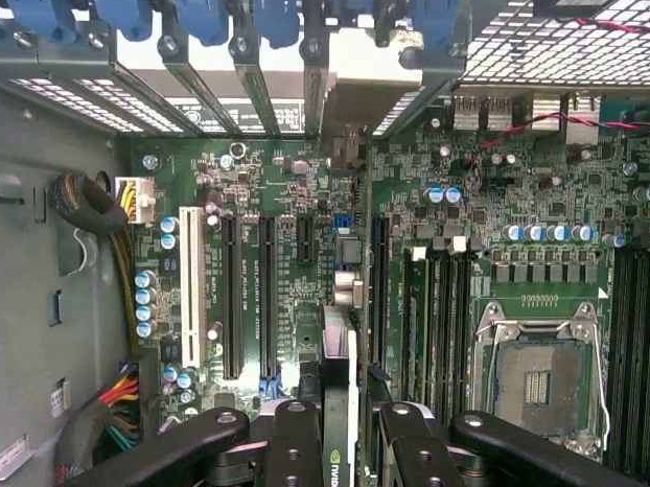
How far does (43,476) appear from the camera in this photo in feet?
0.521

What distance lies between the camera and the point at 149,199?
0.211m

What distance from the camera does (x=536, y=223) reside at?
235 mm

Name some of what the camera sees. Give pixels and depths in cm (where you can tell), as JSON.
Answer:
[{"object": "motherboard", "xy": [302, 192], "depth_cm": 22.9}, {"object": "gpu", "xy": [332, 469]}]

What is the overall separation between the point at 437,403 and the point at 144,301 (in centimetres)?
17.5

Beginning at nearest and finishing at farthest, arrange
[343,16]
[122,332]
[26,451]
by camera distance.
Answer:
[343,16] < [26,451] < [122,332]

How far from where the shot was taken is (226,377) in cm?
22.9

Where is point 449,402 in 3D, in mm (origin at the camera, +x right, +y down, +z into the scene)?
(73, 93, 238)

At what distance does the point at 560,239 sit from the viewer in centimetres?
22.8

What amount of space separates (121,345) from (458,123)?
0.709ft

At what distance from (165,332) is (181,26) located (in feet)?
0.556

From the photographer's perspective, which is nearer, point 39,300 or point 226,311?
point 39,300

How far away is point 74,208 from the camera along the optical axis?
0.162 meters

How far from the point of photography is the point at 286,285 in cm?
23.1

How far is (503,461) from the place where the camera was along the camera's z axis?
0.089 m

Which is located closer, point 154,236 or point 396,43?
point 396,43

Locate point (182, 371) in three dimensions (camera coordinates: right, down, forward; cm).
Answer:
(-8.0, 7.2, 22.8)

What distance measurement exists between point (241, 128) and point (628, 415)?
0.277 metres
